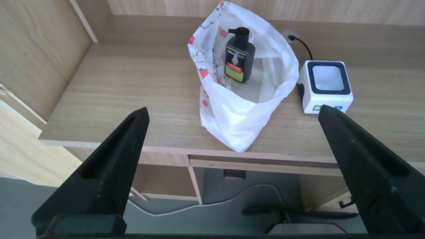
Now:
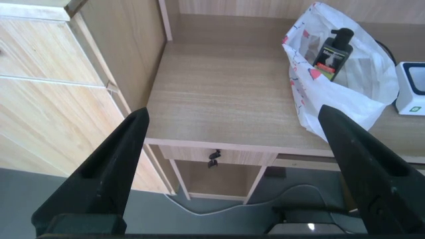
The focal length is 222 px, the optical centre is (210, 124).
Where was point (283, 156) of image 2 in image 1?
[193, 157]
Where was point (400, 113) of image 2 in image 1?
[305, 112]
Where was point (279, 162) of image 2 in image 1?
[196, 162]
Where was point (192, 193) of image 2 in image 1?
[146, 194]
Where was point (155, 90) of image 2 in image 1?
[67, 92]
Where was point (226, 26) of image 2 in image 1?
[155, 27]
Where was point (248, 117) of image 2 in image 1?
[152, 118]
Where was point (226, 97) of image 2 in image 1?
[135, 98]
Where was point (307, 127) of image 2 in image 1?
[205, 127]
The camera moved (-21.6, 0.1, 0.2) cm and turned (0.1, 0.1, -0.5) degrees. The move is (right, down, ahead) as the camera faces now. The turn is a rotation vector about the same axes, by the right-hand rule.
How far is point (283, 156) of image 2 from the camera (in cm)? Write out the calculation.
Same point in image 1: (193, 157)
Lens distortion: small
Without the rotation = (193, 157) rotated by (-0.1, -0.1, 0.5) degrees = (192, 157)
Disparity in x = 192 - 283 = -91 px
Pixels from centre = 192 - 210 = -18 px
Depth = (focal length × move right - pixels from centre × move ahead) / disparity = (222 × (-21.6) - (-18) × 0.2) / (-91) = (-4795.2 - (-3.6)) / (-91) = -4791.6 / (-91) = 52.7 cm
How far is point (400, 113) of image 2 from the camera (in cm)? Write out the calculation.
Same point in image 1: (305, 112)
Lens distortion: small
Without the rotation = (305, 112) rotated by (-0.1, -0.1, 0.5) degrees = (305, 113)
Disparity in x = 305 - 400 = -95 px
Pixels from centre = 305 - 210 = 95 px
Depth = (focal length × move right - pixels from centre × move ahead) / disparity = (222 × (-21.6) - 95 × 0.2) / (-95) = (-4795.2 - 19) / (-95) = -4814.2 / (-95) = 50.7 cm
